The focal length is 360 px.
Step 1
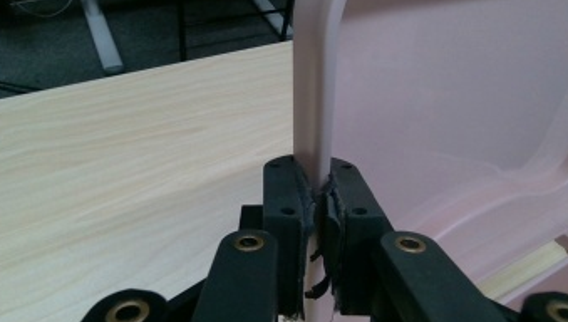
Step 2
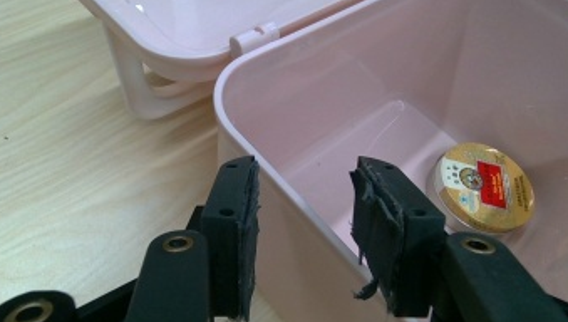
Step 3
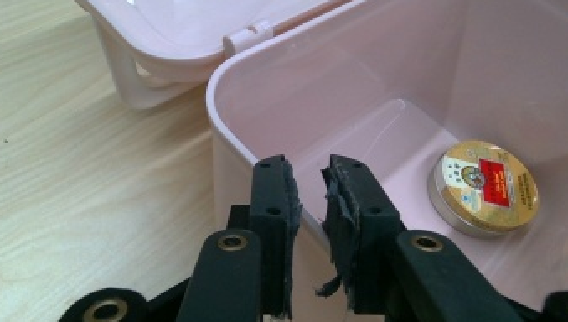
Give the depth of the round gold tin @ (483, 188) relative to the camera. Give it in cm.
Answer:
25.0
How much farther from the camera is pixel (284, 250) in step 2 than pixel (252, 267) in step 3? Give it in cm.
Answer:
7.3
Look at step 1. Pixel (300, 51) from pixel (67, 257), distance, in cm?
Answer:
28.2
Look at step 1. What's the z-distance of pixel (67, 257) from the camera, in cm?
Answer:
28.5
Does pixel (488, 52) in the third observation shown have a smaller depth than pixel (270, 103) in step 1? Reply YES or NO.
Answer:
YES
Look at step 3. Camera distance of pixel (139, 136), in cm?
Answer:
26.0
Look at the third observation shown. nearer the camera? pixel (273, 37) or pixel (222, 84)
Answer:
pixel (222, 84)
